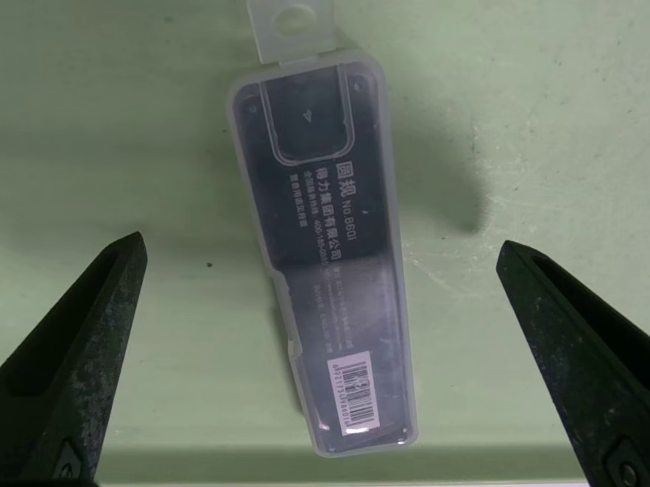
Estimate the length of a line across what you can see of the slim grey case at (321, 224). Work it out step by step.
Actual span ≈ 3.5 cm
Opposite edges: (258, 232), (397, 216)
Apparent span = √((397 - 258)² + (232 - 216)²) = 140 px
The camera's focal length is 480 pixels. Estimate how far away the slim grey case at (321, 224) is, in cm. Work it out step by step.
Depth = focal length · actual span / apparent span = 480 · 3.5 / 140 = 12.0 cm
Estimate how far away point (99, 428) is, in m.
0.09
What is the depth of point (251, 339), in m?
0.15
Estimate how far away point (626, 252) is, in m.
0.14
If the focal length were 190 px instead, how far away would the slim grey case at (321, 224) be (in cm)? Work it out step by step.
Depth = focal length · actual span / apparent span = 190 · 3.5 / 140 = 4.8 cm
